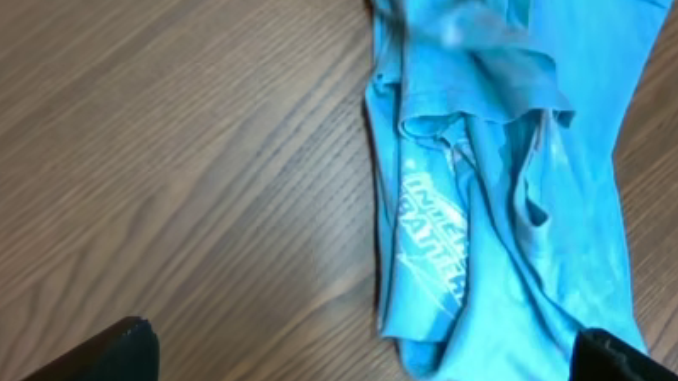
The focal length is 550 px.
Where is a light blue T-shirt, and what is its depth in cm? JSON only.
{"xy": [519, 16], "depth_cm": 37.5}
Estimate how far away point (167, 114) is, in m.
0.364
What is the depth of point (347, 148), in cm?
37.2
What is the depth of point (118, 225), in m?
0.348
